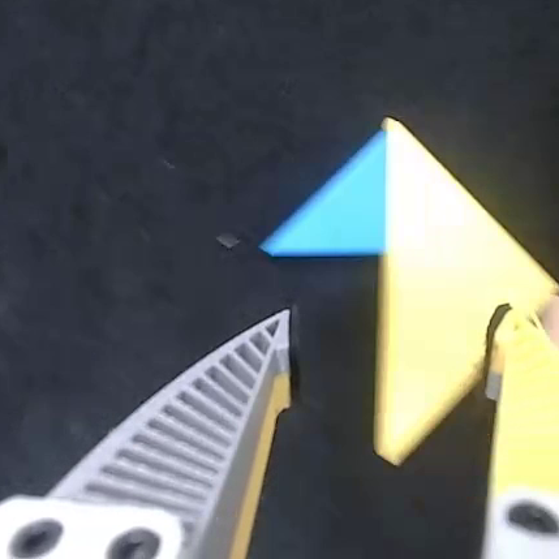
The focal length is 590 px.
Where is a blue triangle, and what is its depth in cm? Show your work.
Location: (335, 209)
Edges: (320, 187), (382, 251)
Size in the image = sqrt((382 - 320)^2 + (251 - 187)^2) = 89 px
Actual size ≈ 2.5 cm
Distance = focal length * actual size / size in the image = 590 * 2.5 / 89 = 16.6 cm
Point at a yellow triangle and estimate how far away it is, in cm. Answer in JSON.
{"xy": [446, 272], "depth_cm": 16.6}
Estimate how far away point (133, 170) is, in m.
0.16
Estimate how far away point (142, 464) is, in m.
0.09
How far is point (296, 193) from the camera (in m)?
0.17
